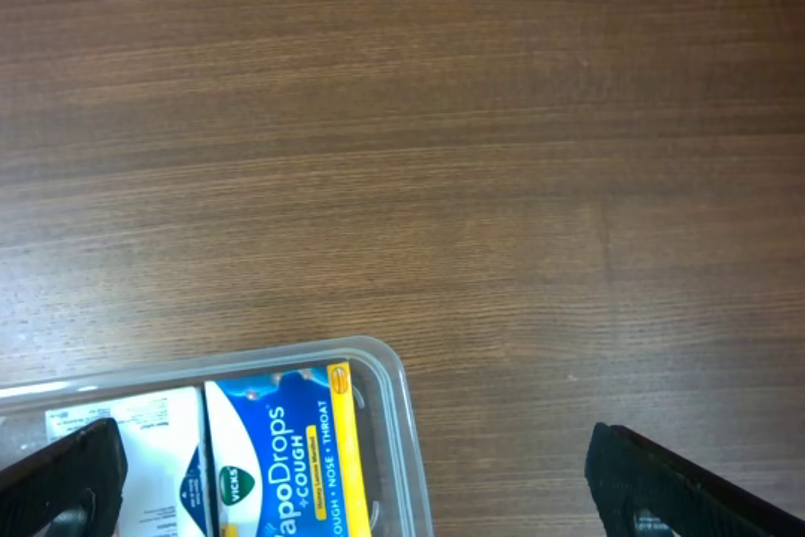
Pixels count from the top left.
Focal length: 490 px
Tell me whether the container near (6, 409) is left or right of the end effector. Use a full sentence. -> To bring the tool in line with the container near (6, 409), nudge it left.
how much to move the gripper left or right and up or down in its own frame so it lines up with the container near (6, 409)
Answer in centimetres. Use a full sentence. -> The in-plane displacement from the gripper axis to the container near (6, 409) amounts to 22.4 centimetres left and 13.1 centimetres down.
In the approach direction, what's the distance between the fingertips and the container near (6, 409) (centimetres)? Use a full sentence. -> Depth-wise, along the approach, the container near (6, 409) lies in front of the fingers by 15.8 centimetres.
